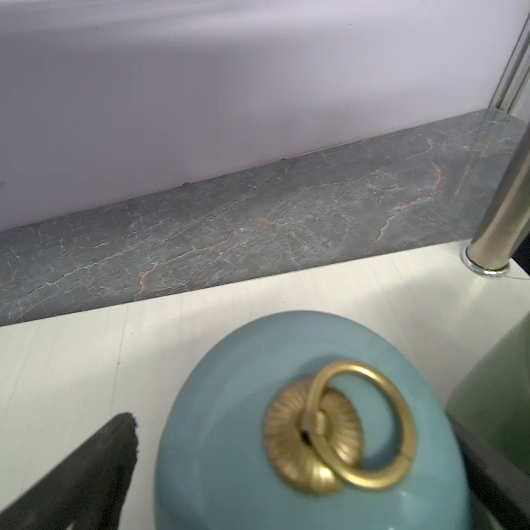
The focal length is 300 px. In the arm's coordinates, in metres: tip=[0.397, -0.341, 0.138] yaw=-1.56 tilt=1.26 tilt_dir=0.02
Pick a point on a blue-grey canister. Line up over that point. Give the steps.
Blue-grey canister: pixel (305, 414)
Going straight down, the gripper lands at: (275, 429)
Offset right in the picture ≈ 0.007 m
Offset up in the picture ≈ -0.008 m (measured in the arm's xy plane; from this camera angle, the point appears above the landing spot)
Picture right, in the arm's axes = (cos(yaw), sin(yaw)) = (cos(-1.56), sin(-1.56)) = (0.011, -1.000)
Picture up, in the arm's axes = (-sin(yaw), cos(yaw)) = (1.000, 0.011)
Move = offset right × picture right + offset up × picture up = 0.007 × (0.011, -1.000) + (-0.008) × (1.000, 0.011) = (-0.008, -0.007) m
Goal = tip + move = (0.397, -0.341) + (-0.008, -0.007) = (0.389, -0.348) m
Length of the move = √((-0.008)² + (-0.007)²) = 0.011 m
Already lined up (within 0.02 m)? 0.011 < 0.02, so yes
